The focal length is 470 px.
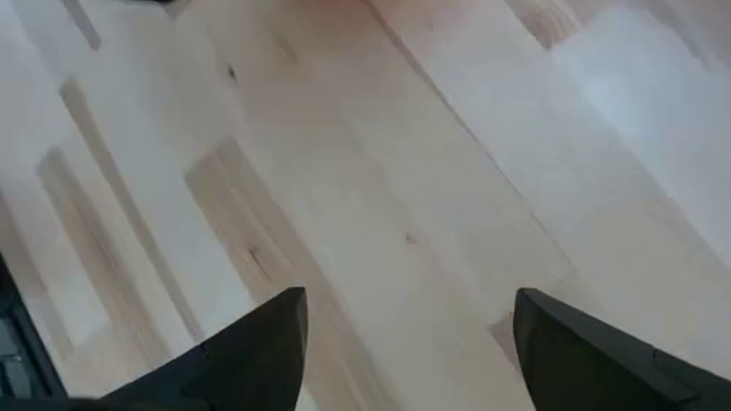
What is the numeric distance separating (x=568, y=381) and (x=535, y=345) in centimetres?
1.3

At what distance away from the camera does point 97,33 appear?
28.5cm

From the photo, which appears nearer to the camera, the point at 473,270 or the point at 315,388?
the point at 473,270

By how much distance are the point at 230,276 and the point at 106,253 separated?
0.087 m

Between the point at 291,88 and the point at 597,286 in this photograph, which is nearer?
the point at 597,286

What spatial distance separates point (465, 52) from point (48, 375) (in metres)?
0.303

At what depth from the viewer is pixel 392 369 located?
21.0cm

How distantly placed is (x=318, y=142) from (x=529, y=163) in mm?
98

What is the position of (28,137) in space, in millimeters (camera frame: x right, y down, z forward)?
(-214, -43, 300)

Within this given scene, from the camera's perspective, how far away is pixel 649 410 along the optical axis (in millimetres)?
60

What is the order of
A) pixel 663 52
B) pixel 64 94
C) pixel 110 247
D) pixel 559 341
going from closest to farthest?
pixel 559 341 → pixel 663 52 → pixel 110 247 → pixel 64 94

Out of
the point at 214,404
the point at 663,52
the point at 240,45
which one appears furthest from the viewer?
the point at 240,45

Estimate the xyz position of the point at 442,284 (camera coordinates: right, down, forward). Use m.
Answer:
(0.034, 0.035, 0.206)

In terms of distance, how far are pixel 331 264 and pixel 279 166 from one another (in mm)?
56

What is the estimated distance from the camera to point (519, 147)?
19.9 cm

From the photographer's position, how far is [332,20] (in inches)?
9.15

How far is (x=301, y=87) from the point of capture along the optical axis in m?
0.236

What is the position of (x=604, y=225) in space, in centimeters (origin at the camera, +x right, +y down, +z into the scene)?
(9.6, 0.8, 18.6)

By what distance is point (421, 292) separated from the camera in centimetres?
20.9

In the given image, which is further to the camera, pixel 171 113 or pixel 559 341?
pixel 171 113

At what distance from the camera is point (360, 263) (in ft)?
0.719

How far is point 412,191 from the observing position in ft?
0.699
